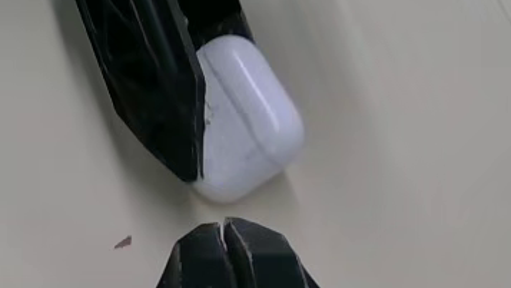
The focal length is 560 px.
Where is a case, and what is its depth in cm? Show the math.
Location: (244, 119)
Edge pixels: (248, 193), (251, 42)
Size in the image = √((251 − 248)² + (193 − 42)²) = 151 px
Actual size ≈ 5.2 cm
Depth = focal length × actual size / size in the image = 560 × 5.2 / 151 = 19.3 cm
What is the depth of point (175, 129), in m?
0.18
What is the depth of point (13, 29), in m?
0.20
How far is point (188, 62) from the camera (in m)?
0.17
